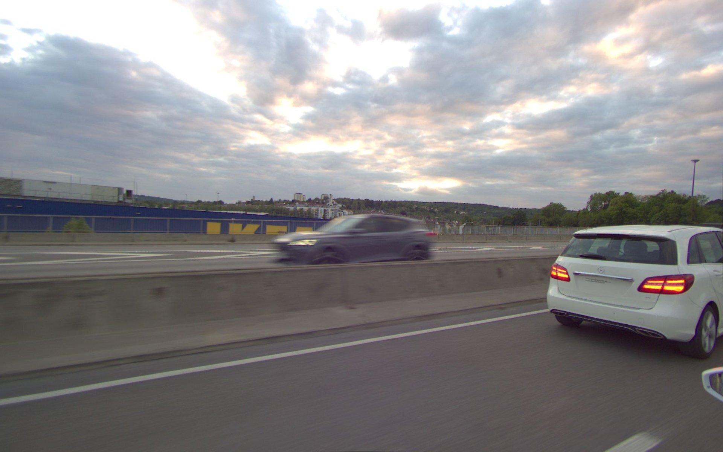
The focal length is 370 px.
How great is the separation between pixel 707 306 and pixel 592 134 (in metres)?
2.47

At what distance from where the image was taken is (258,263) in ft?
39.7

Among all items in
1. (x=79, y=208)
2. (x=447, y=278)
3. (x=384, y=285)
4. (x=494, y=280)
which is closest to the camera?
(x=384, y=285)

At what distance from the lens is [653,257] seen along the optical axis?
159 inches

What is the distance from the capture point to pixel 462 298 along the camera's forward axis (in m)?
7.06

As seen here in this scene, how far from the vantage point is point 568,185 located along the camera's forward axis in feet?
14.4

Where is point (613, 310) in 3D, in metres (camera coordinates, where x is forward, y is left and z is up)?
(3.94, -2.64, -0.83)

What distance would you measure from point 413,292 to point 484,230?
3207 centimetres

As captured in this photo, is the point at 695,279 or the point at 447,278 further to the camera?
the point at 447,278

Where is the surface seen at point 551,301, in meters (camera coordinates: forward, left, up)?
(4.42, -2.24, -0.83)

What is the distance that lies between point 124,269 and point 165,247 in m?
10.2

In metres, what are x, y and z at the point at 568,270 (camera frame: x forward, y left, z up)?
(4.29, -2.36, -0.46)

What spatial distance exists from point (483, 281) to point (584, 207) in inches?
143

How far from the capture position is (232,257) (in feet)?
45.8

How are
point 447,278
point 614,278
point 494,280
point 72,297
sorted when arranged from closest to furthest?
point 614,278 < point 72,297 < point 447,278 < point 494,280

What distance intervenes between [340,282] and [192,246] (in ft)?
55.9

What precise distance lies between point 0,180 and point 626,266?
70524 millimetres

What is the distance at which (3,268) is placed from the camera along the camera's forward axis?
396 inches

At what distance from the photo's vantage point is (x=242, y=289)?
5.22 metres

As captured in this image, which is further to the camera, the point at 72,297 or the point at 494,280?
the point at 494,280

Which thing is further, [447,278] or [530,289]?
[447,278]

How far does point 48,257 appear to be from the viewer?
13.2 metres

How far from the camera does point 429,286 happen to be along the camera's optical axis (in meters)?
6.98
